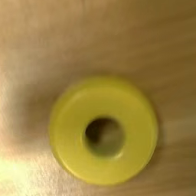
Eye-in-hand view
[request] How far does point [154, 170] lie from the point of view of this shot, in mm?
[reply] 154 mm
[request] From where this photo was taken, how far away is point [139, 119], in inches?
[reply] 5.1 in
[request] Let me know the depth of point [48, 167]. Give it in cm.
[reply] 15.2 cm
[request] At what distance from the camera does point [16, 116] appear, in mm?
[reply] 147 mm
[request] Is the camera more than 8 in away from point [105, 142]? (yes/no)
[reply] no
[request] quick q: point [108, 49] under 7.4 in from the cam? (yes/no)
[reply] yes
